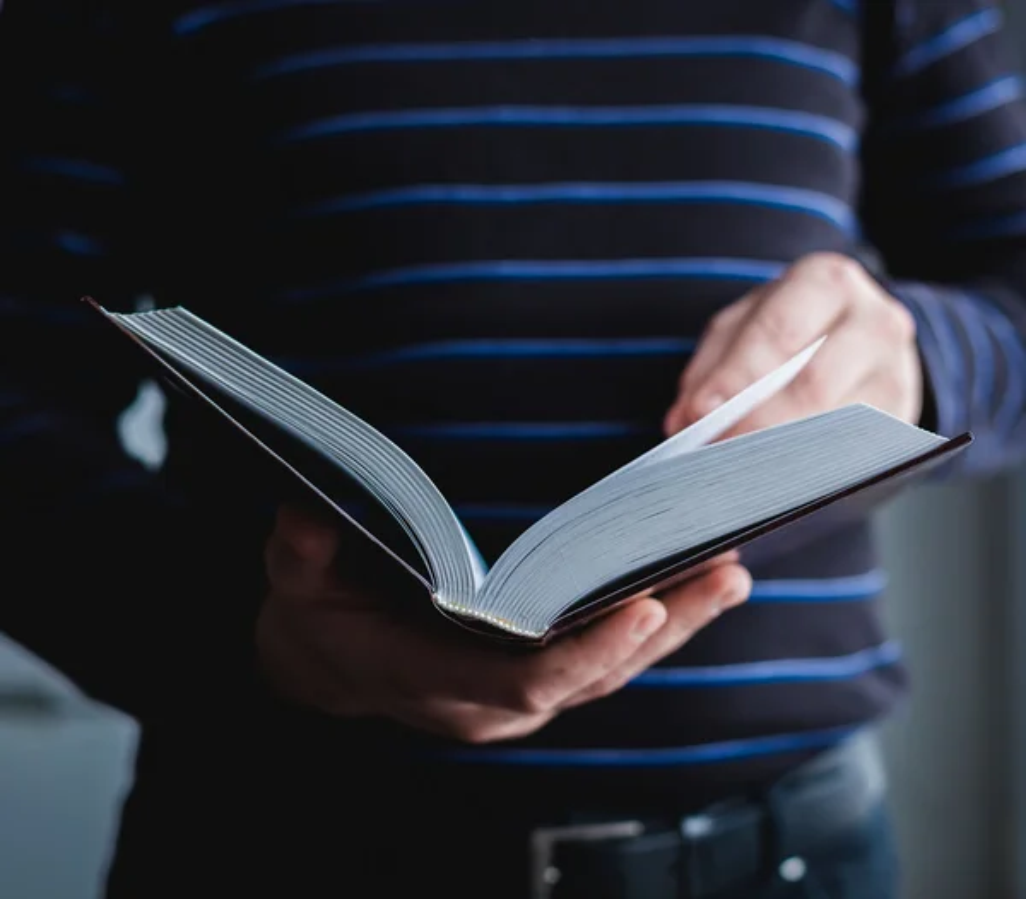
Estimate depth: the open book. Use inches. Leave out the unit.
22
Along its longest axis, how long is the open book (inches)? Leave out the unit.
11
